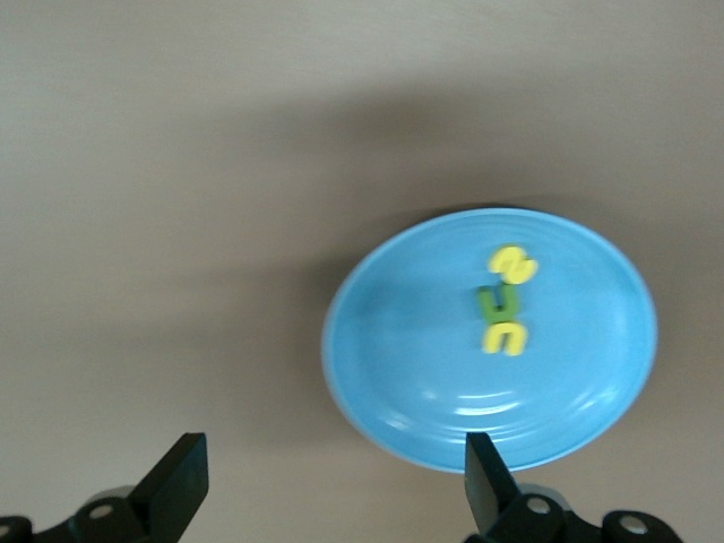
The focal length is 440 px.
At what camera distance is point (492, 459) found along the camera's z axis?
0.128m

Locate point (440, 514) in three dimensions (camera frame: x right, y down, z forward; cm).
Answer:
(6.3, 20.0, 36.6)

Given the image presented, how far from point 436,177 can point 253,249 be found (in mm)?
117

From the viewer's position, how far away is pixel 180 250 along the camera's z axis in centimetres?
27.4

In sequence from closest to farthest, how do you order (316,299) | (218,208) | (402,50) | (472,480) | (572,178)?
1. (472,480)
2. (402,50)
3. (572,178)
4. (218,208)
5. (316,299)

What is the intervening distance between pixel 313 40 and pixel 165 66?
3.13 inches

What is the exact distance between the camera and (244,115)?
235 millimetres

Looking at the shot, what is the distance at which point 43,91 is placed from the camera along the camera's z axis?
236 millimetres

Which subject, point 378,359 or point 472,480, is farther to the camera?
point 378,359

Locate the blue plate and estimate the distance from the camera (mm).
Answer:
[419,384], 299 mm

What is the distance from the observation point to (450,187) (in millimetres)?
245

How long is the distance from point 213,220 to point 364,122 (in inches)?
4.22

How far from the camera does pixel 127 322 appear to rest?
0.301 meters

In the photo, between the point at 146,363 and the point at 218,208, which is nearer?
the point at 218,208

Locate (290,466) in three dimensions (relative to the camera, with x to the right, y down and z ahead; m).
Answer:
(-0.061, 0.154, 0.352)

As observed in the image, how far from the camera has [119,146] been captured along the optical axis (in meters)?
0.247

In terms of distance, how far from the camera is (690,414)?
0.304 meters

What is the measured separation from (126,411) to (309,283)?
0.190 meters
